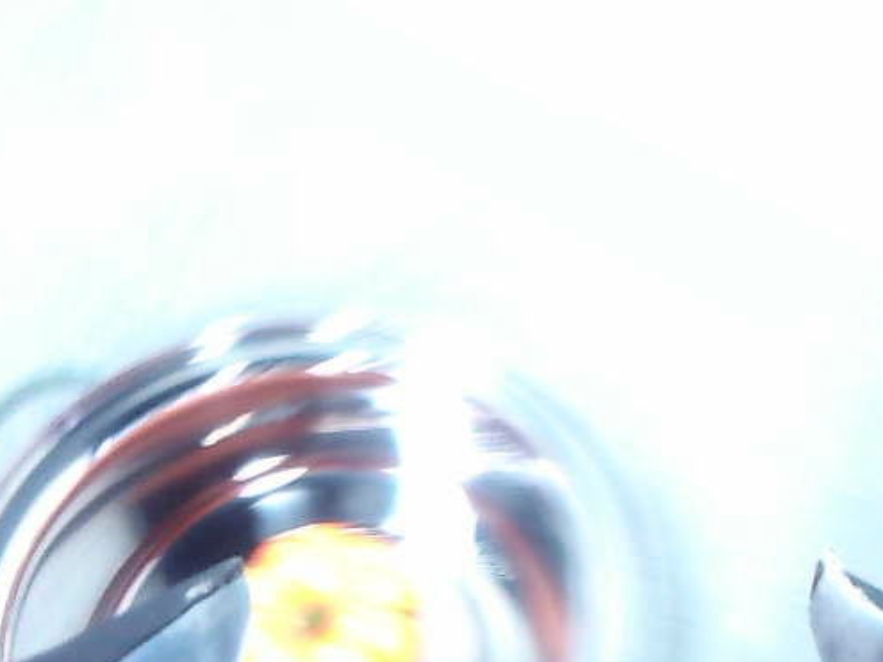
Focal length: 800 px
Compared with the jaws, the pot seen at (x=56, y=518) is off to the left.
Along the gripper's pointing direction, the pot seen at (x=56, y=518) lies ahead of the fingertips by 0.154 meters.
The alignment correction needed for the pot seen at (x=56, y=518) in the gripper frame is 0.178 meters to the left and 0.069 meters down.
